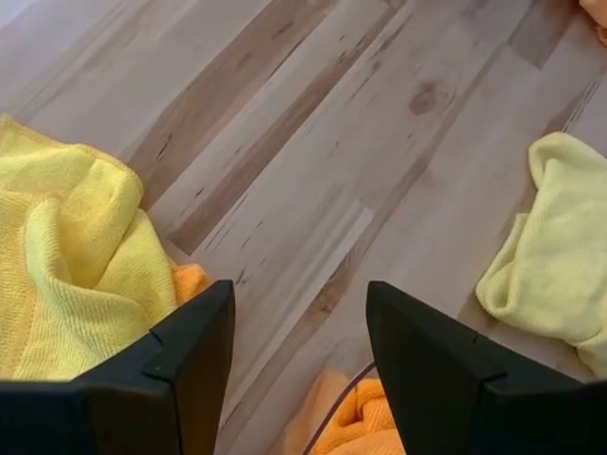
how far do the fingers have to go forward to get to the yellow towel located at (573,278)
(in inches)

about 6.5in

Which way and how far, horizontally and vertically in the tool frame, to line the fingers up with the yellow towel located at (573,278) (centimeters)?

20.7cm to the right; 7.6cm down

